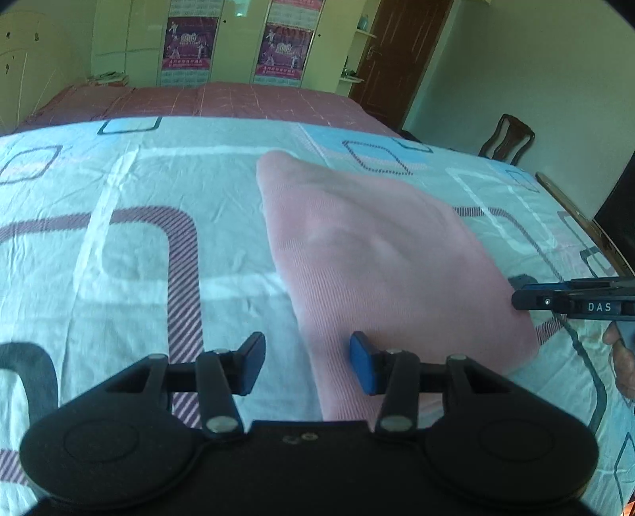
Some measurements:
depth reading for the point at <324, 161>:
16 in
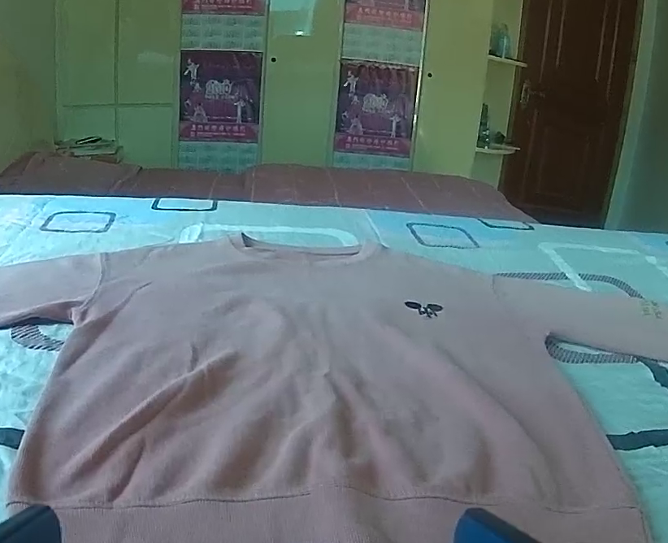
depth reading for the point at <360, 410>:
19 in
